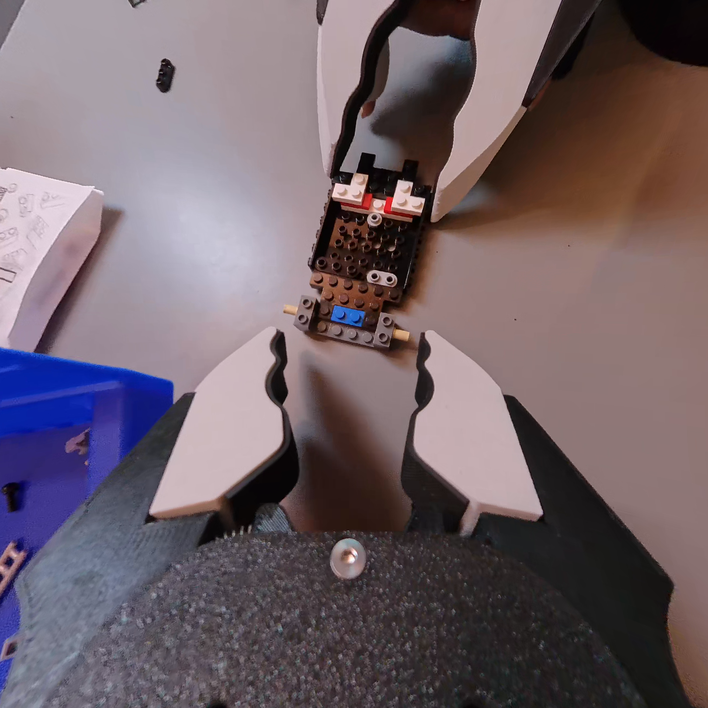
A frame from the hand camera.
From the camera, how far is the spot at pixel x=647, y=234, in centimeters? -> 14.8cm
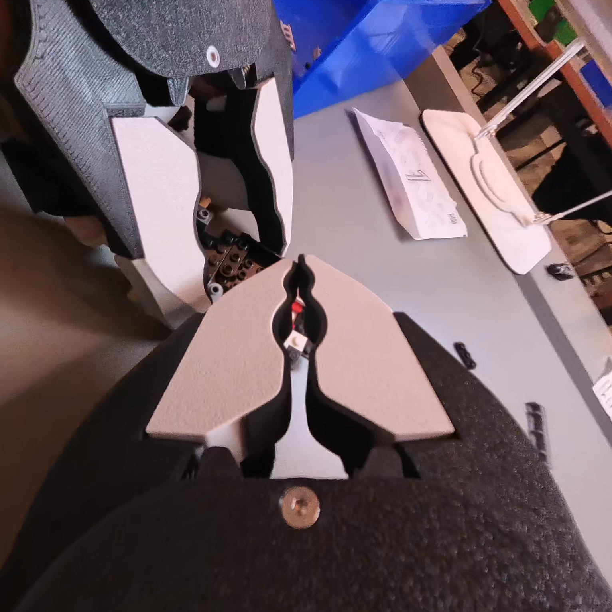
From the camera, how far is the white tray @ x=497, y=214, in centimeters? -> 38.5cm
